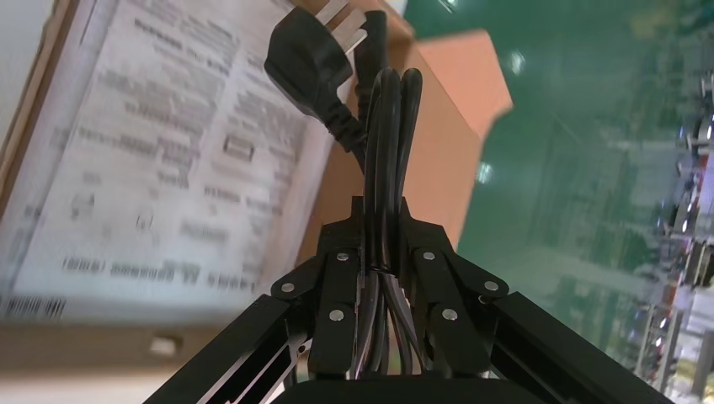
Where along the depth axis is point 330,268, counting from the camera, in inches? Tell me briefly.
About 4.2 inches from the camera.
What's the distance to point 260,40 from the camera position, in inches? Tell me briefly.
9.3 inches, roughly.
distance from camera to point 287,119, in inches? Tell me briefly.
That's 10.2 inches.
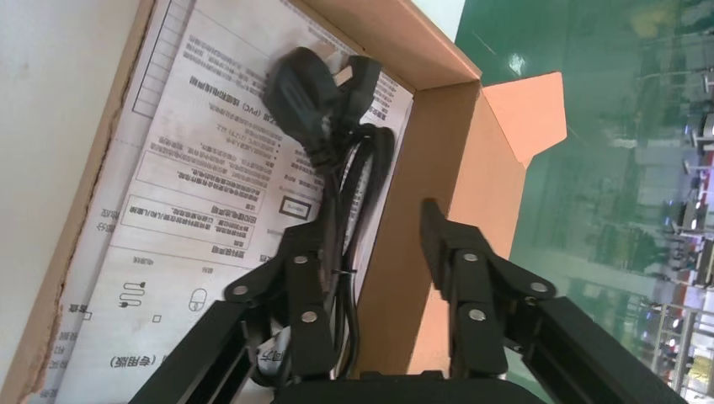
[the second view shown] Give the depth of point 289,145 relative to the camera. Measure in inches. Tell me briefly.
Estimated at 8.2 inches.
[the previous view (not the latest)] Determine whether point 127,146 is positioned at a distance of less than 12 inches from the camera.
yep
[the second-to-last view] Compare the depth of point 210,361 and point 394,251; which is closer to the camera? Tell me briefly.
Point 210,361 sits closer.
